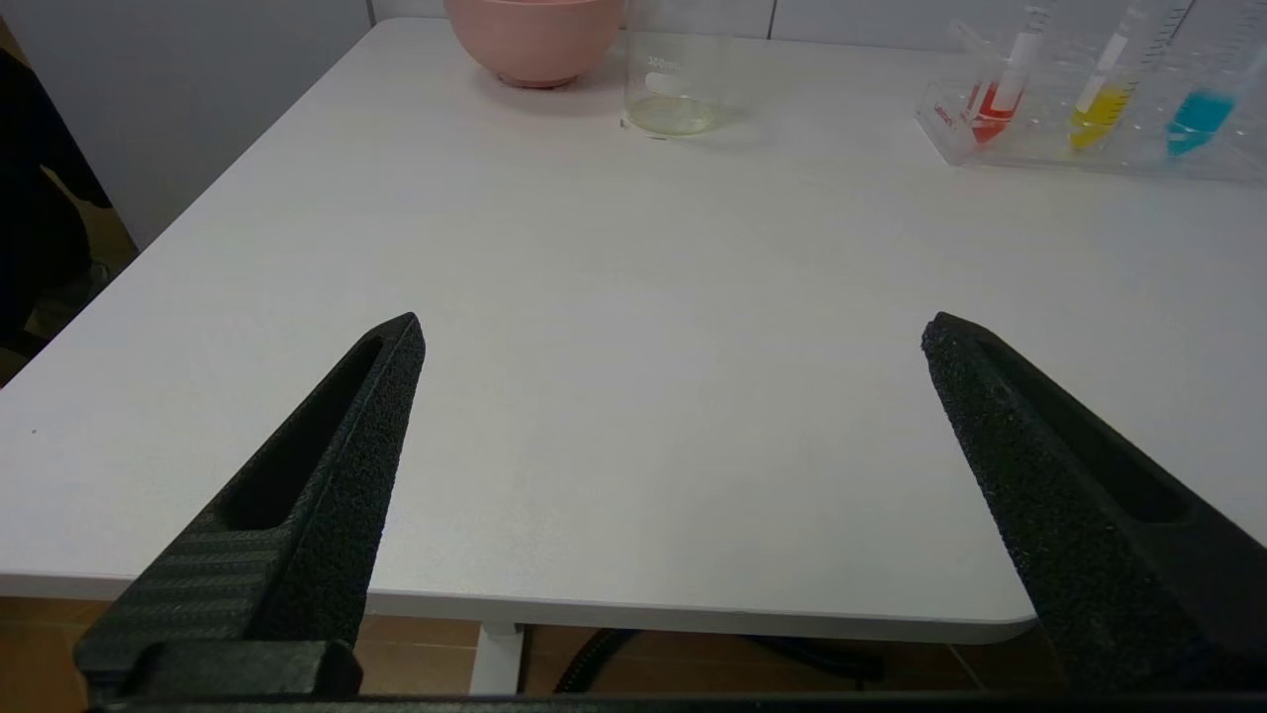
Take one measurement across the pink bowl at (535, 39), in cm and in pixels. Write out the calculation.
Actual span: about 11.9 cm
Edges: (461, 45), (614, 45)
Span in the image = 614 - 461 = 153 px
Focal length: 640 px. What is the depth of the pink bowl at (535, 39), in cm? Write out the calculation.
Depth = focal length * actual span / span in the image = 640 * 11.9 / 153 = 49.8 cm
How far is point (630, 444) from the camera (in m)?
0.266
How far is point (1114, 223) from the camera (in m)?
0.409
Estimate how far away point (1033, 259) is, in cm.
37.6
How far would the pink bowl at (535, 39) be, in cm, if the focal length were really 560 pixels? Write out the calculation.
Depth = focal length * actual span / span in the image = 560 * 11.9 / 153 = 43.6 cm
